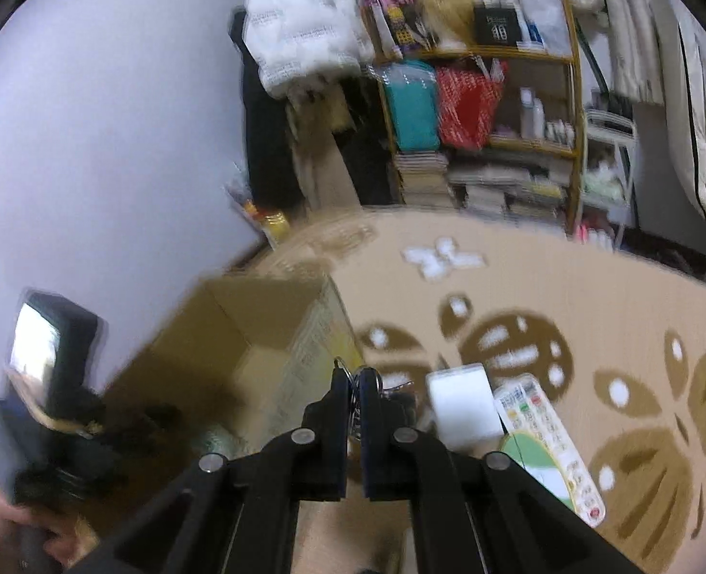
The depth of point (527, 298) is 29.8 cm.
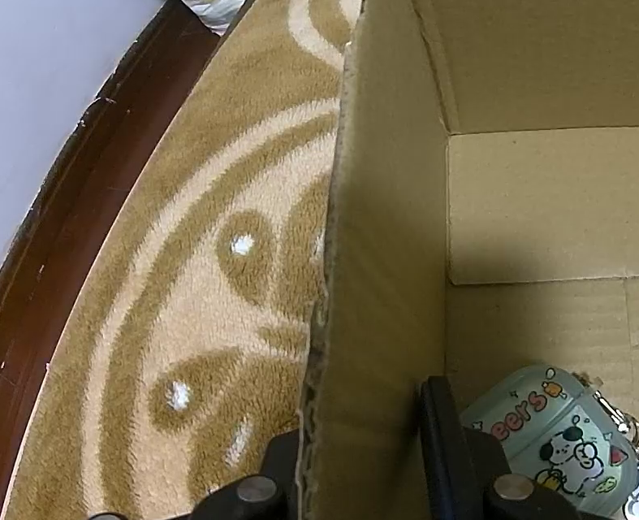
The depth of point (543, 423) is 12.8 cm.
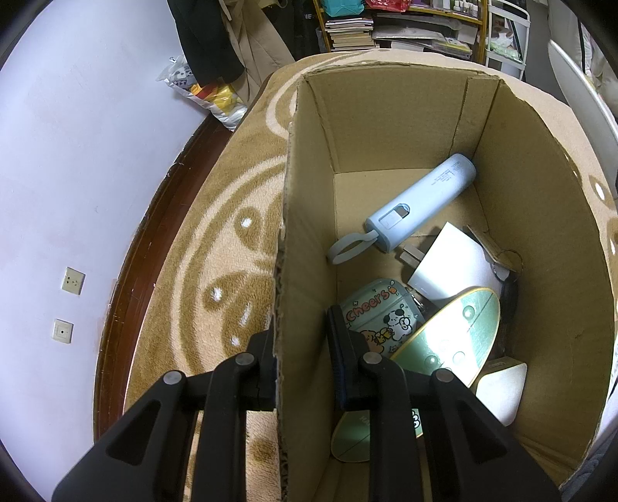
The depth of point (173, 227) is 94.5 cm.
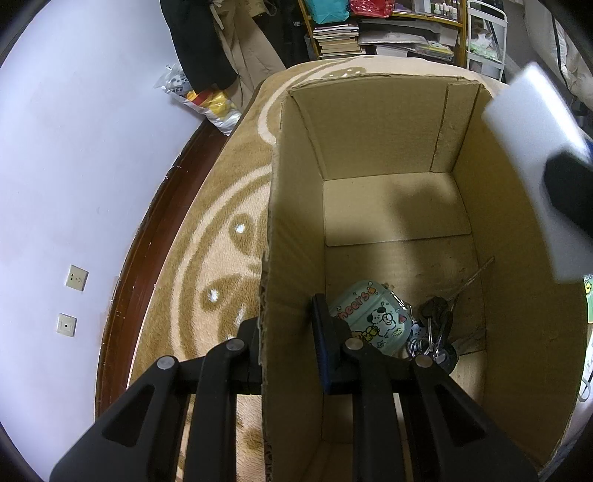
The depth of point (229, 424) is 4.4 cm.
